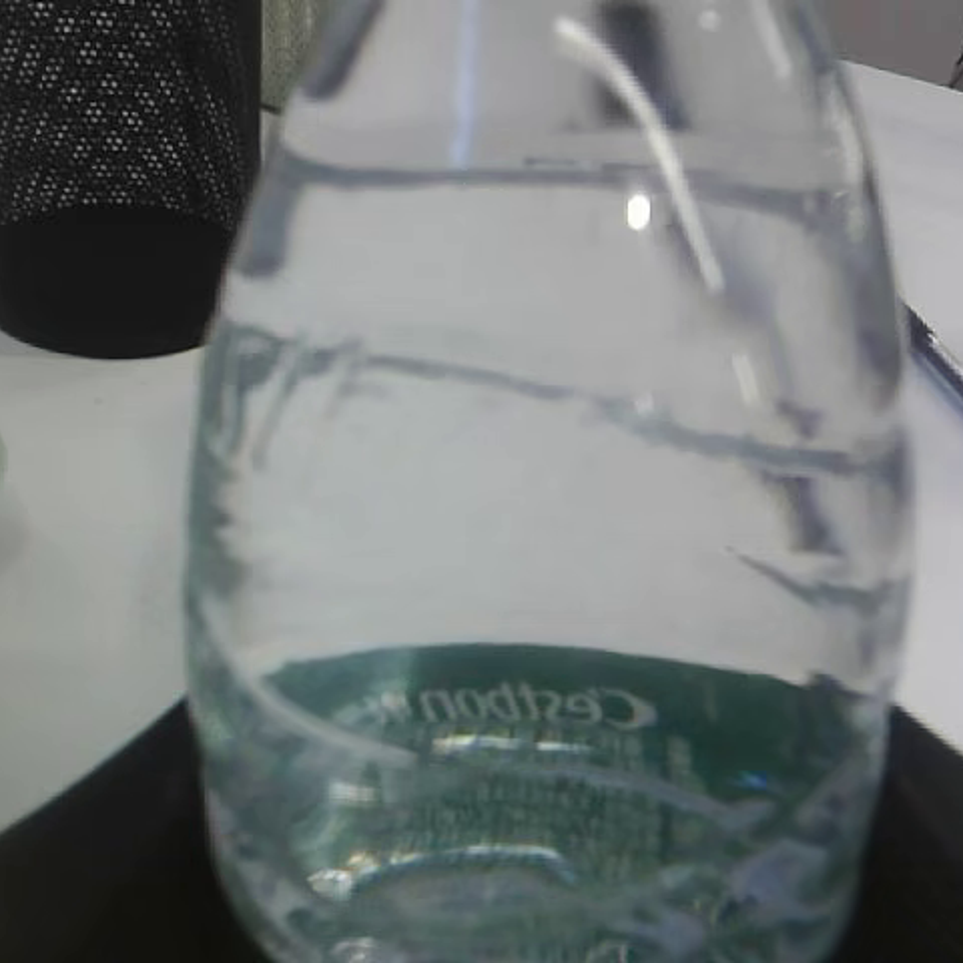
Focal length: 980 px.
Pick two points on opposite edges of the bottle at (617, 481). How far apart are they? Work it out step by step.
Real span: about 19.9 cm
Edges: (193, 481), (909, 481)
Span in the image = 909 - 193 = 716 px
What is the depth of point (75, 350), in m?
0.26
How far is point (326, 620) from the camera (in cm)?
20.8
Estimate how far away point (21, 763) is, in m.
0.17
